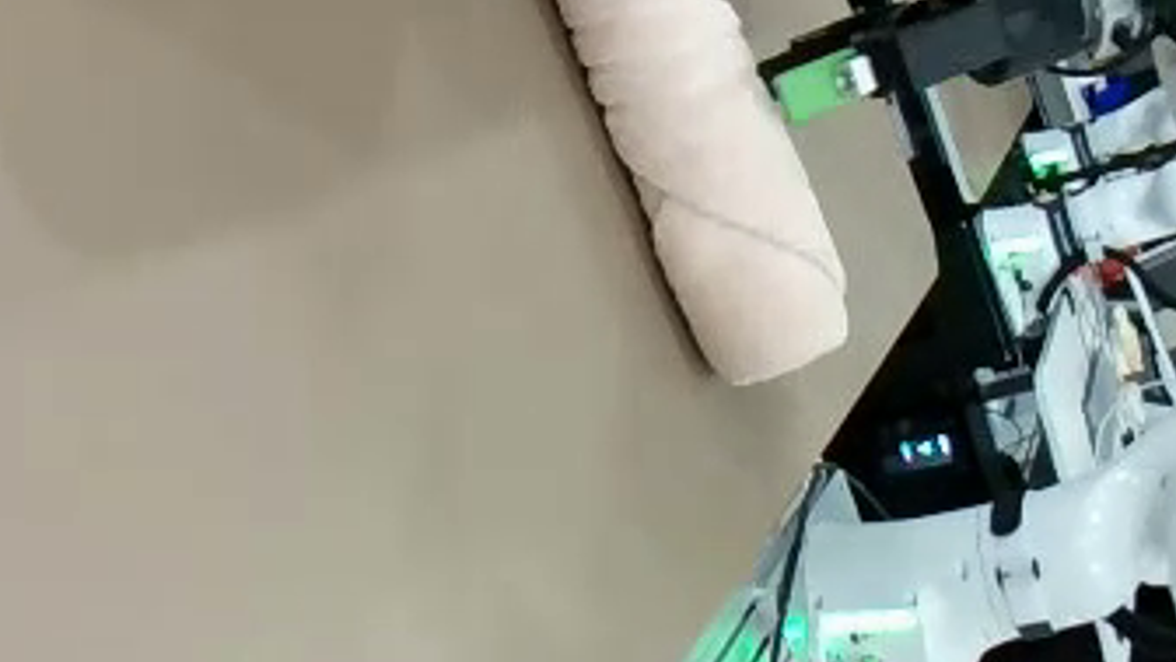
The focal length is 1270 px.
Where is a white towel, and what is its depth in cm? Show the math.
Location: (736, 218)
Endpoints: (634, 177), (780, 119)
Size in pixels = √((780 − 634)² + (177 − 119)²) = 157 px
True size ≈ 7.1 cm
Distance = focal length × true size / size in pixels = 1270 × 7.1 / 157 = 57.4 cm
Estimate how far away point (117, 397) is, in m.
0.298
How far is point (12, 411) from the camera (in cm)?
27.0
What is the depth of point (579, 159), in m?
0.542
